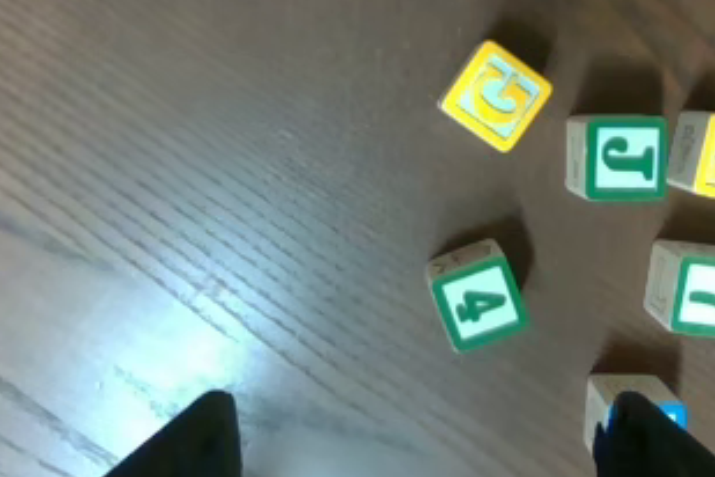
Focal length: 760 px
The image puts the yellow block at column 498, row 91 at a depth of 26.7 centimetres.
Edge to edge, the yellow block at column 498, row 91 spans 3.0 centimetres.
